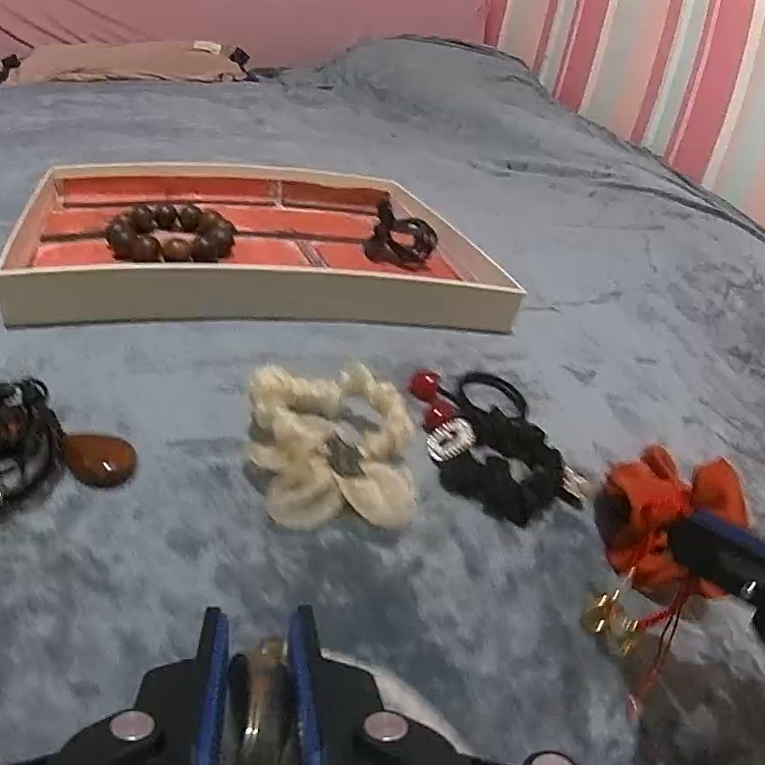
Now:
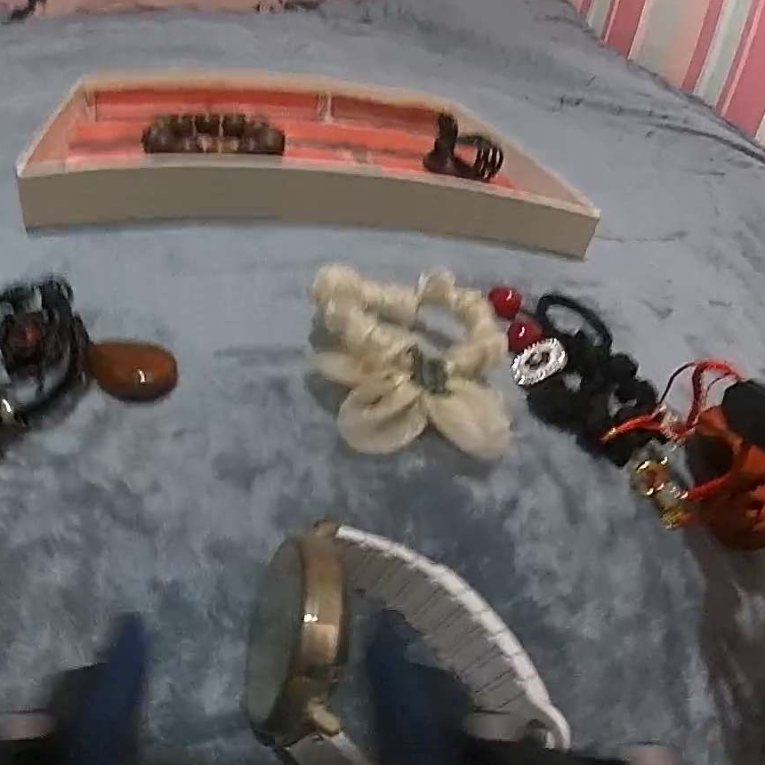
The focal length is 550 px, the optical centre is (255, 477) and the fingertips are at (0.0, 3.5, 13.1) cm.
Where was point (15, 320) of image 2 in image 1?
out of view
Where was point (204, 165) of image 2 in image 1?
[160, 267]
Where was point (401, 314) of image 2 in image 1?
[326, 406]
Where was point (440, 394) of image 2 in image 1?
[355, 476]
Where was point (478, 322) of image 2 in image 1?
[390, 411]
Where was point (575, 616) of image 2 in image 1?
[474, 655]
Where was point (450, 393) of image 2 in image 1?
[364, 475]
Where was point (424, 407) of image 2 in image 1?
[340, 489]
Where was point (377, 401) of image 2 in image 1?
[299, 485]
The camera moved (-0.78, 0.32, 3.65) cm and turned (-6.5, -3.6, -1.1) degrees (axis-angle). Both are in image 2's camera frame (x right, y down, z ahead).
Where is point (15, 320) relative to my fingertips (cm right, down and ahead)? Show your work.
Same point in image 1: out of view, so can't triangulate
Depth ≈ 17.2 cm
Right of the camera ≈ -8.3 cm
Down from the camera ≈ -5.5 cm
Offset = (right, down, depth) - fingertips = (-8.3, -5.5, 17.2) - (0.0, 3.5, 13.1) = (-8.3, -9.0, 4.1) cm
Would the fingertips close on that exact spot? no
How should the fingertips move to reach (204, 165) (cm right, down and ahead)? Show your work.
Same point in image 1: (160, 267)
Lens distortion: too large to triangulate
Depth ≈ 22.2 cm
Right of the camera ≈ -2.3 cm
Down from the camera ≈ -14.4 cm
Offset = (right, down, depth) - fingertips = (-2.3, -14.4, 22.2) - (0.0, 3.5, 13.1) = (-2.3, -17.9, 9.1) cm
Would the fingertips close on that exact spot? no
